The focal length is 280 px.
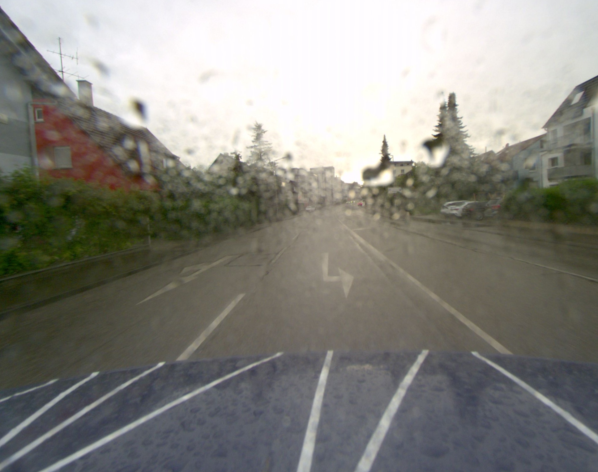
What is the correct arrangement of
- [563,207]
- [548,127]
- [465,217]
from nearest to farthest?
[563,207] < [465,217] < [548,127]

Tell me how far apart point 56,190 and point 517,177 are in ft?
145

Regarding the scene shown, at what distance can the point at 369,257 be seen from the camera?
29.8 ft

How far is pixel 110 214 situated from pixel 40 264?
227cm

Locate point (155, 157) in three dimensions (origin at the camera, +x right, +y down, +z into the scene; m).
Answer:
(-10.23, -5.77, 21.38)

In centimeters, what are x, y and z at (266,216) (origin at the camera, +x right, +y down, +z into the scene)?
(-399, -275, 3885)

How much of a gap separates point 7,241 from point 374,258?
902 centimetres

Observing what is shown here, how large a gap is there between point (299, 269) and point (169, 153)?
822 inches

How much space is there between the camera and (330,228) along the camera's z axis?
21.8 metres

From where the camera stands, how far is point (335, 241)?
44.2ft

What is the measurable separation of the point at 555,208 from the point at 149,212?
16.4m

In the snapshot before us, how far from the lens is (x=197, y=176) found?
16.7m

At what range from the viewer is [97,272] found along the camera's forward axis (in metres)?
8.44

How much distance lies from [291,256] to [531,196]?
39.1 ft

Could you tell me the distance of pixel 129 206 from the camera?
10264mm

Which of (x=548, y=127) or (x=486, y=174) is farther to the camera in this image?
(x=486, y=174)

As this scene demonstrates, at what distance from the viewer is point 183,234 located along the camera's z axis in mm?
16146

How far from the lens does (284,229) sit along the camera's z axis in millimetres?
22594

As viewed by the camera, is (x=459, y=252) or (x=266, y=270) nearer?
(x=266, y=270)

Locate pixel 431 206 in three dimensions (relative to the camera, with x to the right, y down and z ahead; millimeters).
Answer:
(17414, -3815, 34561)

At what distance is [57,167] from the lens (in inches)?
709

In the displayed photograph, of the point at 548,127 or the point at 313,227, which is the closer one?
the point at 313,227

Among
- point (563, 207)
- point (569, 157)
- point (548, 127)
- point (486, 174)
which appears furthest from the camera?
point (486, 174)
